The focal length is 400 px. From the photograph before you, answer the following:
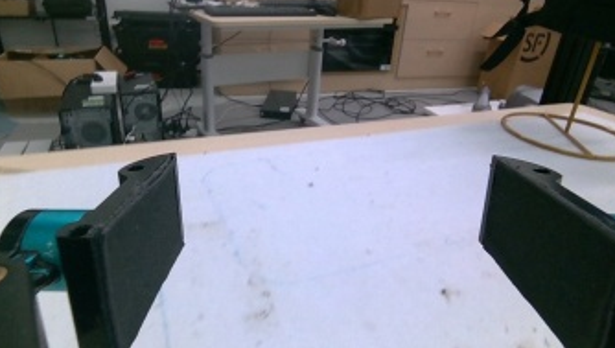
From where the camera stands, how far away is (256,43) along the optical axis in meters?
2.456

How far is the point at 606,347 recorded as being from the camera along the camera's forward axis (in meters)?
0.070

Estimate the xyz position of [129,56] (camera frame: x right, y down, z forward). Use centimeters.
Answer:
(-115.9, -76.9, 253.2)

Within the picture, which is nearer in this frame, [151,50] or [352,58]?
[151,50]

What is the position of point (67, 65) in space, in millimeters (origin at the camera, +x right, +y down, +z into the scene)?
(-1291, -584, 2069)

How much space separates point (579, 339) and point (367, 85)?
2995 mm

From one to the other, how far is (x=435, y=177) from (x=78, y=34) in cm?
291.7

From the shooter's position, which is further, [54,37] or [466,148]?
[54,37]

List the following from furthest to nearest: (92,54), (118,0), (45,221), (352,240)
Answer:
(118,0), (92,54), (352,240), (45,221)

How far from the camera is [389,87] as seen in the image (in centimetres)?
302.7

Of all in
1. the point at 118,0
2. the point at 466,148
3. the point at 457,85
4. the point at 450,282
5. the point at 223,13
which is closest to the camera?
the point at 450,282

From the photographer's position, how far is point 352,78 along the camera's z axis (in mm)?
2899

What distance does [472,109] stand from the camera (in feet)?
8.136

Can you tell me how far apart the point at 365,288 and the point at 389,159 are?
8.01 inches

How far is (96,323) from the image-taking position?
6.7 cm

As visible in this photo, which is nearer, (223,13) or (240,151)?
(240,151)

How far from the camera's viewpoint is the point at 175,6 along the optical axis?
60.88 inches

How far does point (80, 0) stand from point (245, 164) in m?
2.687

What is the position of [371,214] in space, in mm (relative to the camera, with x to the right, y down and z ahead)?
(53, 33, 336)

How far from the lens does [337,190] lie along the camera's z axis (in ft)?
1.205

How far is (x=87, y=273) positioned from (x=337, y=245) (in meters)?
0.243

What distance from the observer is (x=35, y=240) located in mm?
73

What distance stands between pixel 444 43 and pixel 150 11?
2.109m
